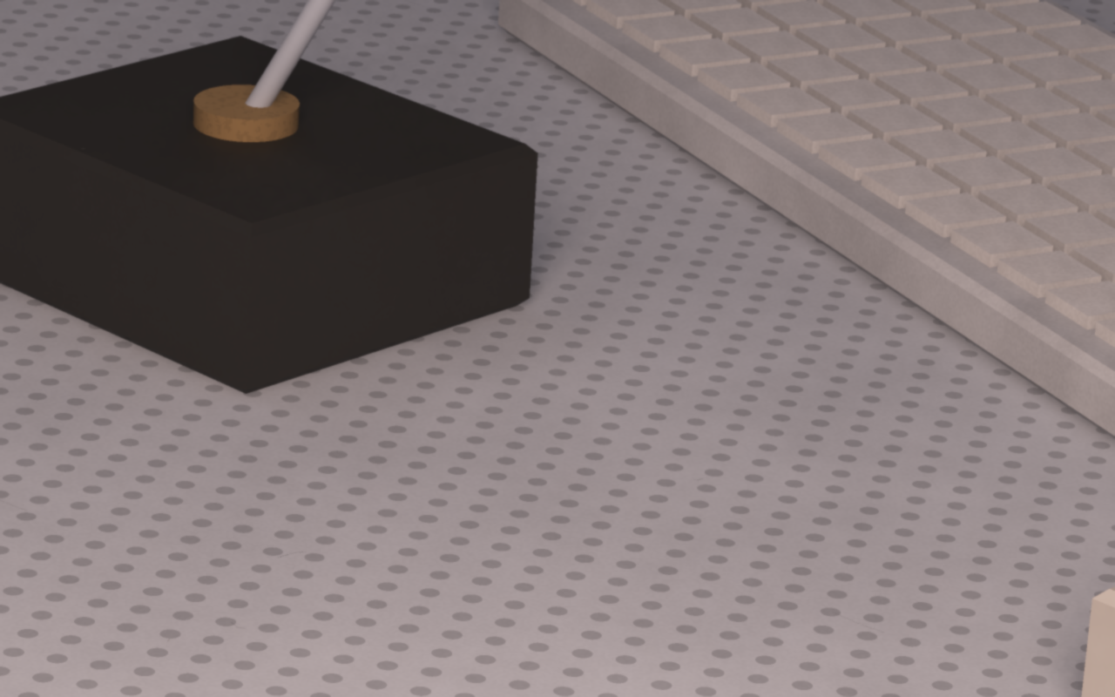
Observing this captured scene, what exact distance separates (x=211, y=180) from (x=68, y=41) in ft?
0.674

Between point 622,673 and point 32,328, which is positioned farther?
point 32,328

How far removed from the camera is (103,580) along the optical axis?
0.868m

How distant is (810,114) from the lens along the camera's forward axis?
1.088 meters

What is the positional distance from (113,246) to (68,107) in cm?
4.4

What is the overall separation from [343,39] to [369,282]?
0.696 ft

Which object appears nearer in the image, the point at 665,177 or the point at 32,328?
the point at 32,328

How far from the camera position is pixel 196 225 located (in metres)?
0.950

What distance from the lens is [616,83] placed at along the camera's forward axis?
112.9 cm

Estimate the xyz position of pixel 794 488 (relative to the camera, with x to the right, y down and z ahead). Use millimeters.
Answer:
(47, 28, 926)

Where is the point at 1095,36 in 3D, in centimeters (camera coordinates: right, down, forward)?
(13.3, -7.7, 115.2)

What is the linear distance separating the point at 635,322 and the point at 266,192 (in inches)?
3.66

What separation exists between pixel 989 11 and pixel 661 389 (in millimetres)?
241

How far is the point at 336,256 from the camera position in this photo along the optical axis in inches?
37.75

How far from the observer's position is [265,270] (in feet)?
3.099

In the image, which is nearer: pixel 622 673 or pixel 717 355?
pixel 622 673

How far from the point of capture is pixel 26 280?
99.4 cm

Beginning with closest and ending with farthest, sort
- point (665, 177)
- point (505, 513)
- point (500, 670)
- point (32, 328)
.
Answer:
1. point (500, 670)
2. point (505, 513)
3. point (32, 328)
4. point (665, 177)

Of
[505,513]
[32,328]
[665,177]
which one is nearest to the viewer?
[505,513]

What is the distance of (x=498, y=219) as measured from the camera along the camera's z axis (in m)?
0.992

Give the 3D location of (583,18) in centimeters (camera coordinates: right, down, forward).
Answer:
(0.6, -8.1, 115.2)

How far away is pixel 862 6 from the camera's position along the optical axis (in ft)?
3.819
